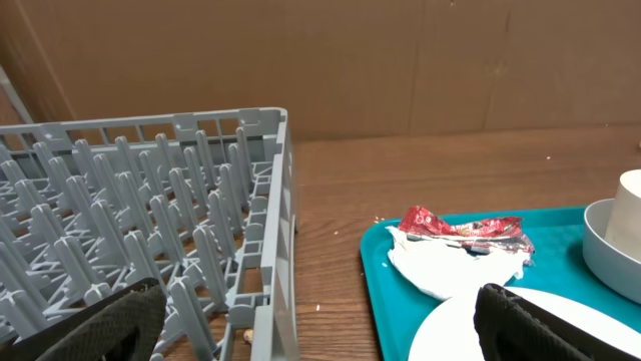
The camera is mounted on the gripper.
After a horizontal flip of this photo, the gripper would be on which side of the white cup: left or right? right
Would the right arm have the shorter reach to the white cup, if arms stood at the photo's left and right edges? yes
